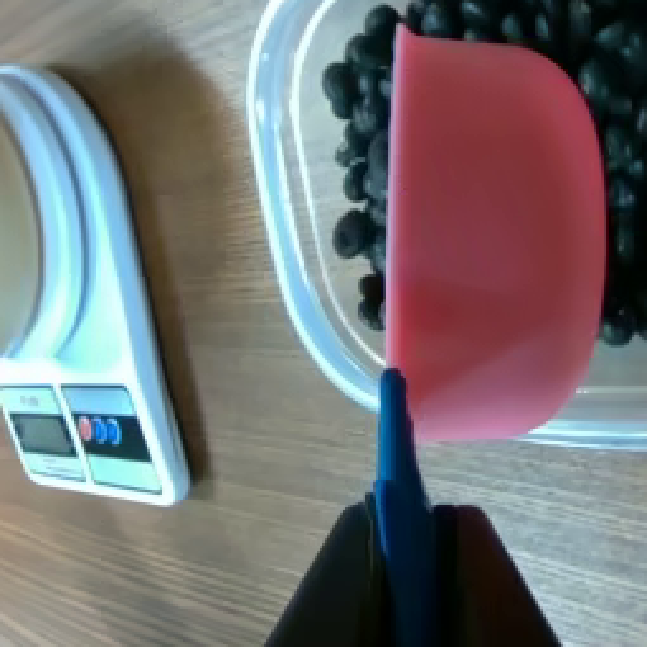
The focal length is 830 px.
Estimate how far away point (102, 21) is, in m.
0.38
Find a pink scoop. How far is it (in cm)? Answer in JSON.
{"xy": [496, 181], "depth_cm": 12.5}
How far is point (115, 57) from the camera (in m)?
0.38
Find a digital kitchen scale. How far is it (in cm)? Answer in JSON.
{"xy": [79, 384], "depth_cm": 40.2}
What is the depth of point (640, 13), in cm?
17.3
